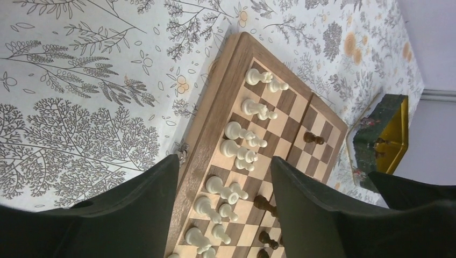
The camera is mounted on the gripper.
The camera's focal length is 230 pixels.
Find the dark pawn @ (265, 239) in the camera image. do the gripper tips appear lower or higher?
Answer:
higher
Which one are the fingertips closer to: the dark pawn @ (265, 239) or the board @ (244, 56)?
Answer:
board
